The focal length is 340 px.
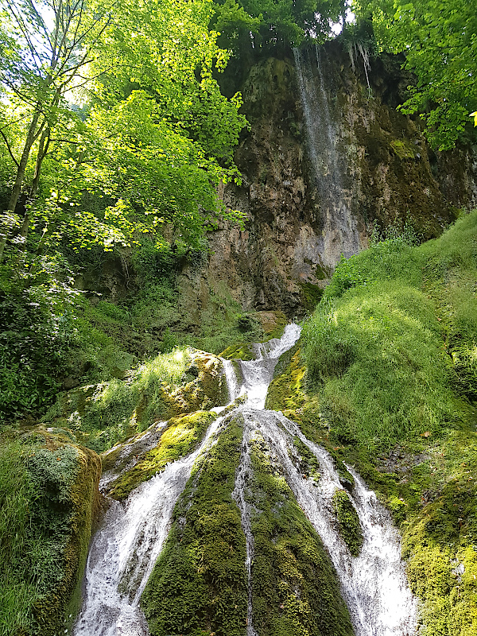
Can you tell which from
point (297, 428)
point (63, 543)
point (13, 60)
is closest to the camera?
point (63, 543)

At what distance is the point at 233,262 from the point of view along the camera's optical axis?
14.8m

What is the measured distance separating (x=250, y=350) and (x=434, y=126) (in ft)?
48.2

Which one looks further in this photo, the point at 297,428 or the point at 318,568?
the point at 297,428

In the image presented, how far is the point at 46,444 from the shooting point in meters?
3.64

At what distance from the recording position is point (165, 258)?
12719 millimetres

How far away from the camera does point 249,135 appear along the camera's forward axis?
16172mm

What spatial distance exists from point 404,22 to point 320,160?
24.8ft

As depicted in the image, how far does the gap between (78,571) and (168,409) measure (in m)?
3.50

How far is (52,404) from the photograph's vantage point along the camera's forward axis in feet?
22.7

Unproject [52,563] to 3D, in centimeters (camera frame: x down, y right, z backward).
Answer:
(215, -163, -296)

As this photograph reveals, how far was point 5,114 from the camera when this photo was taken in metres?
7.68

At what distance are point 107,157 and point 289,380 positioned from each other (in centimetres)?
643

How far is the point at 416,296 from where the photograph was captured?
7.25 metres

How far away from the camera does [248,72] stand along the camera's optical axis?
16.8m

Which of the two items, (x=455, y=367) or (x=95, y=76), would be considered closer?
(x=455, y=367)

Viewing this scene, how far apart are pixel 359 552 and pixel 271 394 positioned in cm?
345

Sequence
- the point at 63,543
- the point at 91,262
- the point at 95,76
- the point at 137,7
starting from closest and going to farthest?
the point at 63,543, the point at 95,76, the point at 137,7, the point at 91,262

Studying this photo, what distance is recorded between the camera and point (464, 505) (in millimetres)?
3541

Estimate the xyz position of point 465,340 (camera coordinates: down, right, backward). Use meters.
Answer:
(0.39, 3.89, -5.79)

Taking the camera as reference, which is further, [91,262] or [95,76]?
[91,262]

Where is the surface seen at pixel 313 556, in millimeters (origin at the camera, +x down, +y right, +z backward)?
(2370, 748, -3363)

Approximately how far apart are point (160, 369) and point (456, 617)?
236 inches
